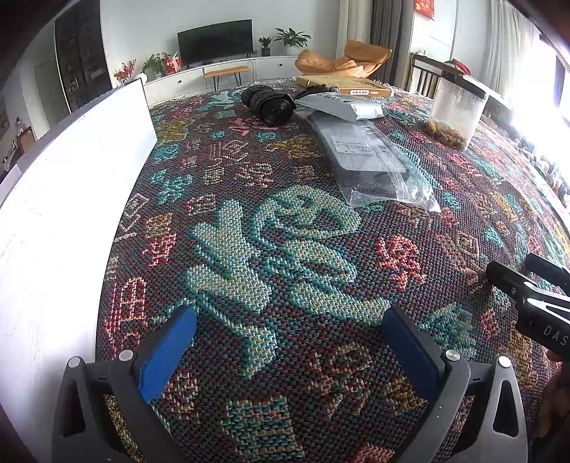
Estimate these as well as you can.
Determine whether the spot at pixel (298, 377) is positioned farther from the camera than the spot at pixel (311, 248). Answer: no
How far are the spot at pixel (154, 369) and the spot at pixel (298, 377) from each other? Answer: 65 millimetres
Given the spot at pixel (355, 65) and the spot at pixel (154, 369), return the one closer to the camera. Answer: the spot at pixel (154, 369)
